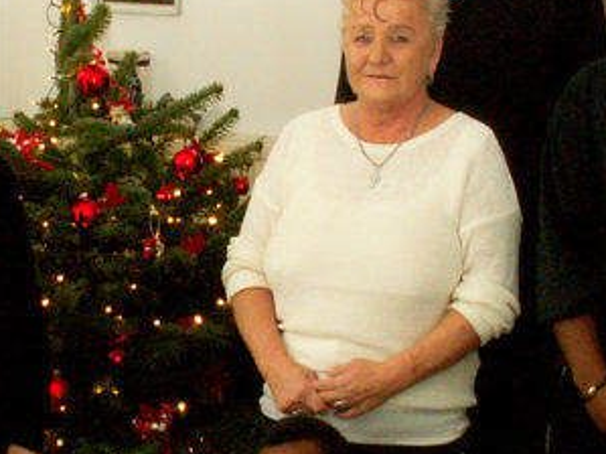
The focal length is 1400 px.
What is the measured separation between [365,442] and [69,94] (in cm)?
119

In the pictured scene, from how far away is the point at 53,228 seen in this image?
113 inches

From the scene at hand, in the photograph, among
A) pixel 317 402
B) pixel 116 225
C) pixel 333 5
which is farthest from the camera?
pixel 333 5

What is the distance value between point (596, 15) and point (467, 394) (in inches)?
29.9

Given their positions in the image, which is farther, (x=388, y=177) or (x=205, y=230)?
(x=205, y=230)

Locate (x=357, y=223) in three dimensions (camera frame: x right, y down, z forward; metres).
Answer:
(0.08, 0.00, 2.18)

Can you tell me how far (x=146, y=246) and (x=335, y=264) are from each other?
0.82 metres

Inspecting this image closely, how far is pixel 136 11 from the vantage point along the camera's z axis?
3.98 metres

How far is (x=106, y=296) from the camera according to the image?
2.86m

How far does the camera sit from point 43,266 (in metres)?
2.88

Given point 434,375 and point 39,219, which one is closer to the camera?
point 434,375

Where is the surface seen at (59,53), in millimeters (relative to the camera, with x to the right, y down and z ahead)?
(-528, -377, 3016)

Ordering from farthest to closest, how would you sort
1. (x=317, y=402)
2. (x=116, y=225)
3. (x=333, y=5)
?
1. (x=333, y=5)
2. (x=116, y=225)
3. (x=317, y=402)

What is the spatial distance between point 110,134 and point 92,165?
0.09m

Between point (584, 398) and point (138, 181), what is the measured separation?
3.70 feet

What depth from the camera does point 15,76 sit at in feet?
13.5

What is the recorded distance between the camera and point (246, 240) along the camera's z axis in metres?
2.33

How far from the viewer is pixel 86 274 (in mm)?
2905

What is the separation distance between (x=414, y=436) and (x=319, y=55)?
6.29 feet

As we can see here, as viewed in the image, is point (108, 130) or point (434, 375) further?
point (108, 130)

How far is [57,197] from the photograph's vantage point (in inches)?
114

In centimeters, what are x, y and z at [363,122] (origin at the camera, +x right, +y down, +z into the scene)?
(10, -17, 226)

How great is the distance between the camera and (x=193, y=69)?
400cm
